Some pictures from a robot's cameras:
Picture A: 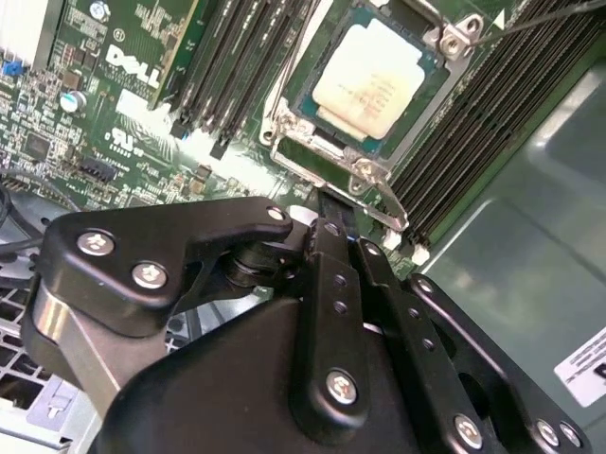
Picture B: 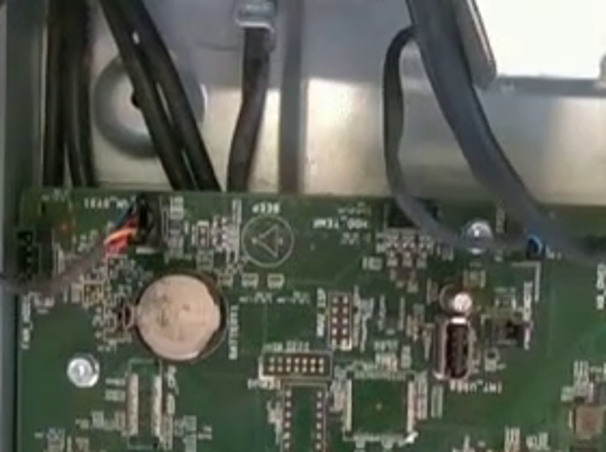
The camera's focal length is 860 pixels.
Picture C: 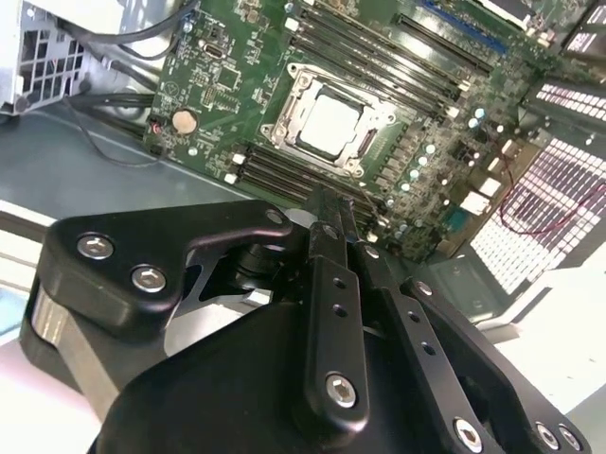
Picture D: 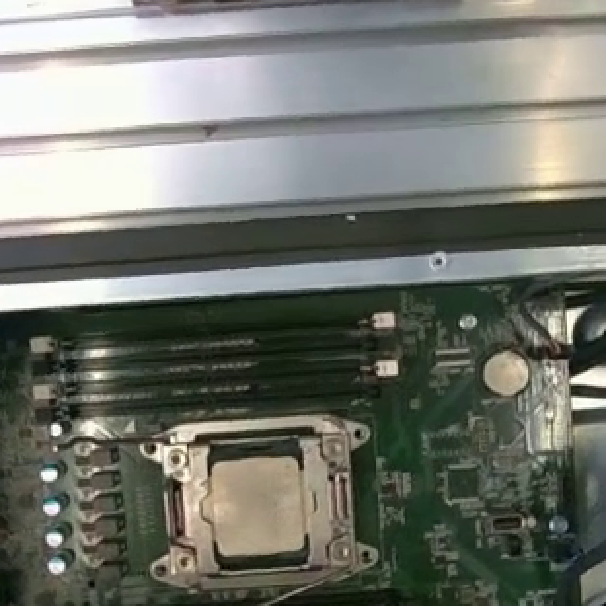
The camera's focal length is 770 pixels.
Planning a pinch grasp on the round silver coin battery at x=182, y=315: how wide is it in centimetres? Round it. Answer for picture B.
2 cm.

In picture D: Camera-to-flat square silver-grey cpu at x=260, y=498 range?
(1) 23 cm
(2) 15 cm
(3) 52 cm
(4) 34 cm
4

